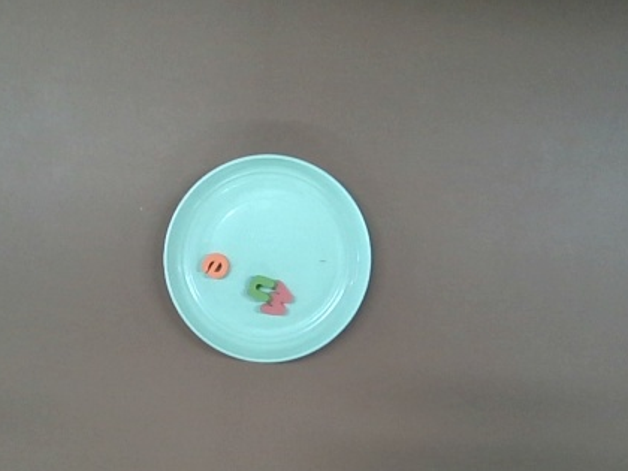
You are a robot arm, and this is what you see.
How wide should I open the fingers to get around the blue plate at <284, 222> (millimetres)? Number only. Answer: 198
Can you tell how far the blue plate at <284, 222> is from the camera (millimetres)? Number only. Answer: 569
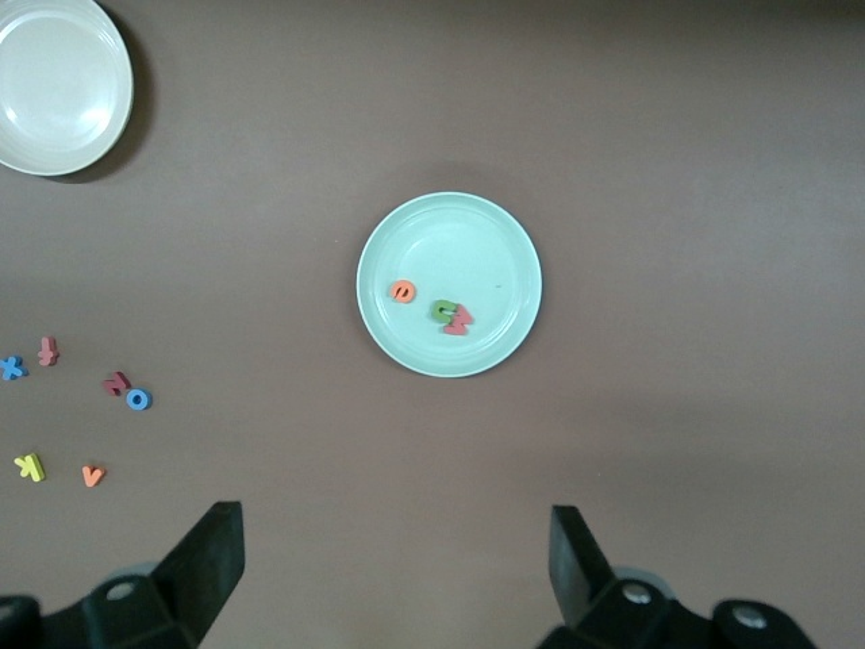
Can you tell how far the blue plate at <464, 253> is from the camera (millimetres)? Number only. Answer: 576
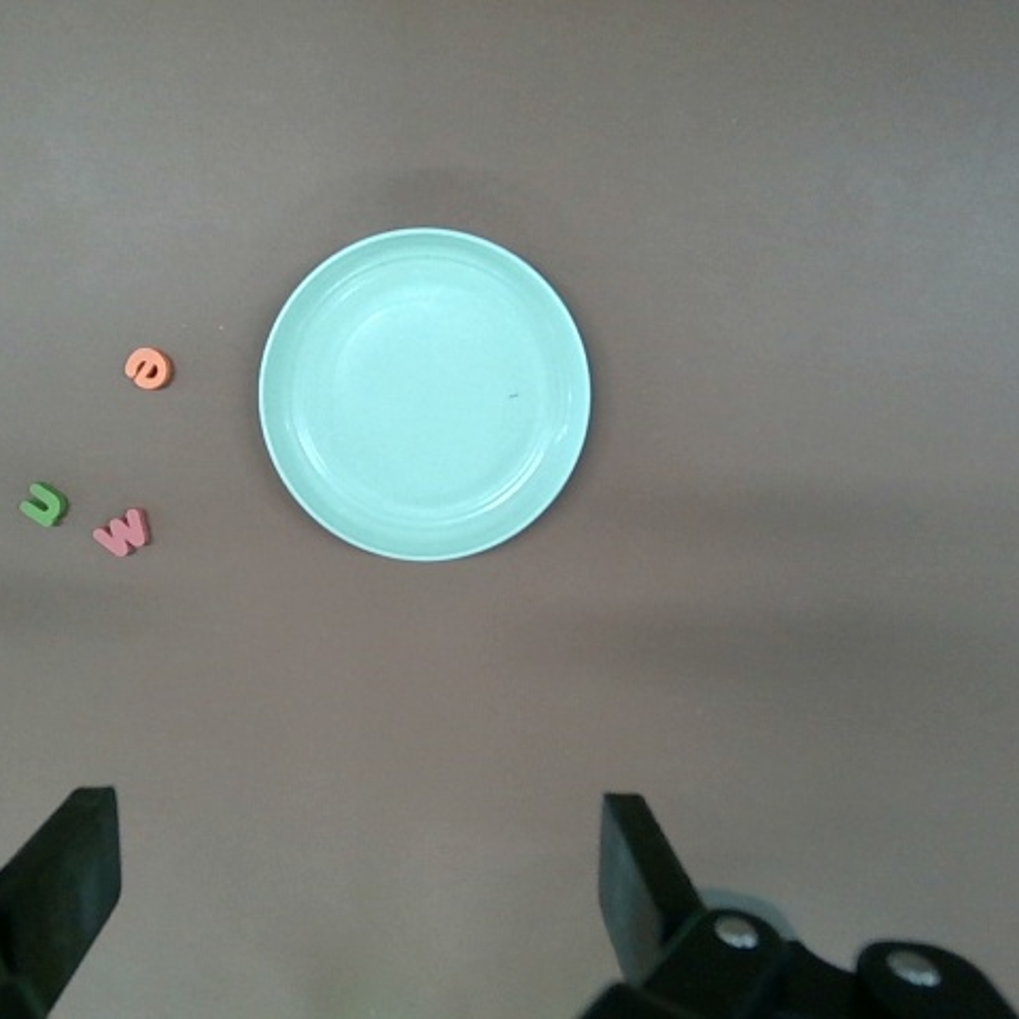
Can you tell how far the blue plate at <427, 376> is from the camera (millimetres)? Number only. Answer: 508
